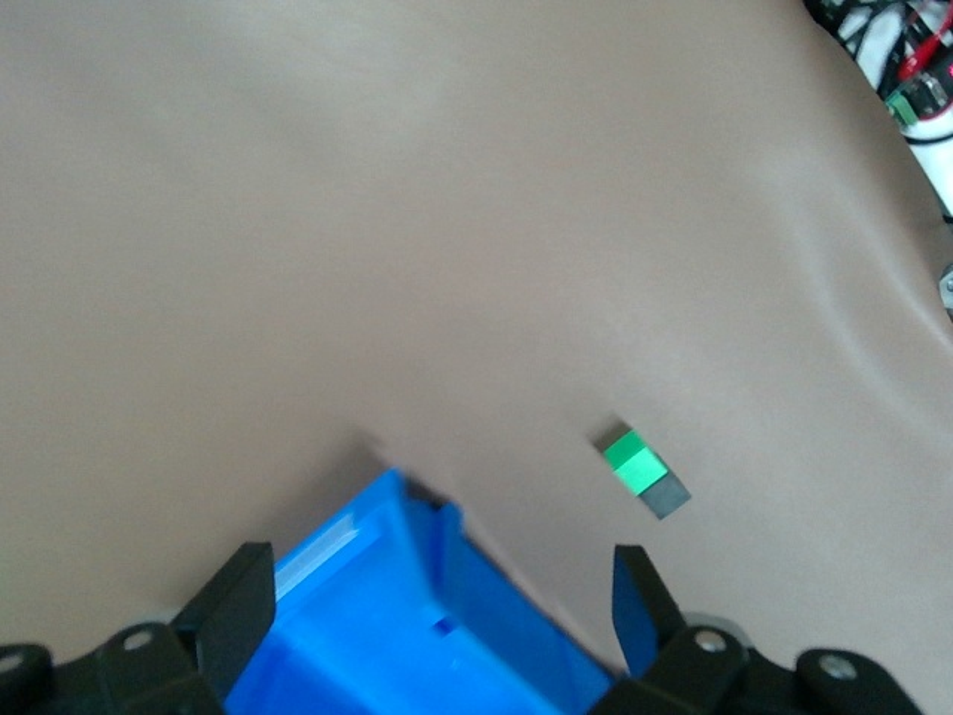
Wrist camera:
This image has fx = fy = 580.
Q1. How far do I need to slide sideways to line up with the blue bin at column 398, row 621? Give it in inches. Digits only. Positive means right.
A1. -2.8

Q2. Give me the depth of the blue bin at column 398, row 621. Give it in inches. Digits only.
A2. 22.1

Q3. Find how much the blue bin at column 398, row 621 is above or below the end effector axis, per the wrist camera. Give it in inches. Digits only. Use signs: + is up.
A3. -8.8

